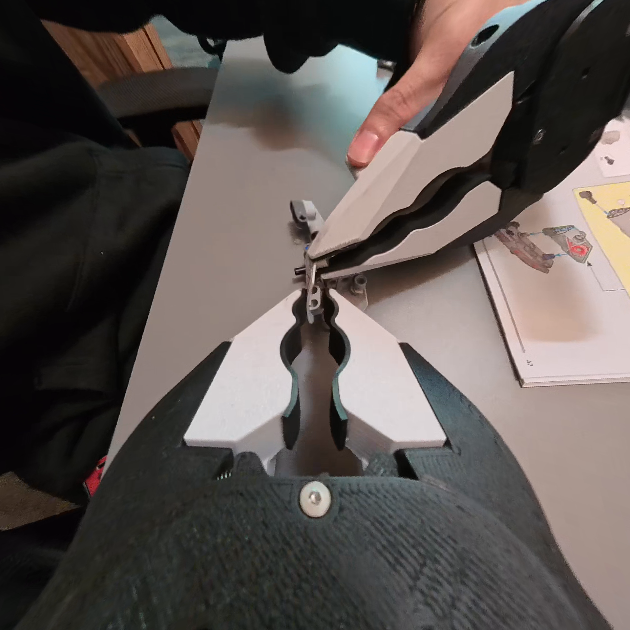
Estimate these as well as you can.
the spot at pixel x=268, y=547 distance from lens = 0.044 m
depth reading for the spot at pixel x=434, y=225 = 0.132 m
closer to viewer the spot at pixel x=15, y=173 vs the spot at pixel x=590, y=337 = the spot at pixel x=590, y=337
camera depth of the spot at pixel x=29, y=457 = 0.219 m
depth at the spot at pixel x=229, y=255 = 0.199 m
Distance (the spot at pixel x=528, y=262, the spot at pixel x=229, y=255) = 0.204 m
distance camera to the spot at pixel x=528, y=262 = 0.169 m
